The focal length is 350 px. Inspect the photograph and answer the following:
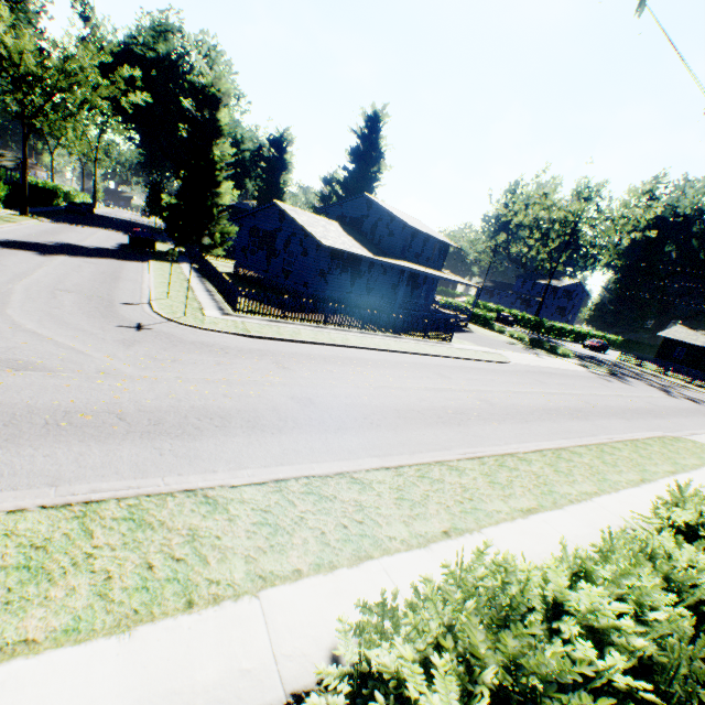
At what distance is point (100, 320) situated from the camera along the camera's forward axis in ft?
38.8

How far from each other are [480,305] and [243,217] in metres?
46.9

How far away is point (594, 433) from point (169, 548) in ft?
49.1

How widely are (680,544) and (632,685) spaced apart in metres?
4.15

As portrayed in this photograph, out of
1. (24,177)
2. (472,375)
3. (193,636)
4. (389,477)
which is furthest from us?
(24,177)

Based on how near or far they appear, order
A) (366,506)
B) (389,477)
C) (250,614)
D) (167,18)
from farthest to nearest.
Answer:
1. (167,18)
2. (389,477)
3. (366,506)
4. (250,614)

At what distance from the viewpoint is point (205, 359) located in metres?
10.8

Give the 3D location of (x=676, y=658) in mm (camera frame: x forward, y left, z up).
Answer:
(3842, -3536, -3332)

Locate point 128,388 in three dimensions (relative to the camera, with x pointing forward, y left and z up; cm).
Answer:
(808, 514, -82)

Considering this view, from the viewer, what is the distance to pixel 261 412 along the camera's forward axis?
8.59 m

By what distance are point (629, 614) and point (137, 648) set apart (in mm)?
5331

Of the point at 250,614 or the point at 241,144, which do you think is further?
the point at 241,144

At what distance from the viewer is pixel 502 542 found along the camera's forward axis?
6.13m

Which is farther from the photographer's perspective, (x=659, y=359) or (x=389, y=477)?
(x=659, y=359)

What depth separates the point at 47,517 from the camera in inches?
174

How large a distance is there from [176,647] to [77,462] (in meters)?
3.56

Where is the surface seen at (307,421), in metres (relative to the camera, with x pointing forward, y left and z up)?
(8.76, 1.11, -1.71)

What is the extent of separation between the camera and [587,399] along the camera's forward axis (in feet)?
62.7

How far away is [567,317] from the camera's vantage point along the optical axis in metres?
76.2

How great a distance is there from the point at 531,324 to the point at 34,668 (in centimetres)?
6061

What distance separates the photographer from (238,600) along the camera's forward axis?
4031 mm

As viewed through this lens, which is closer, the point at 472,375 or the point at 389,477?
the point at 389,477

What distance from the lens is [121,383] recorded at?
8188 mm
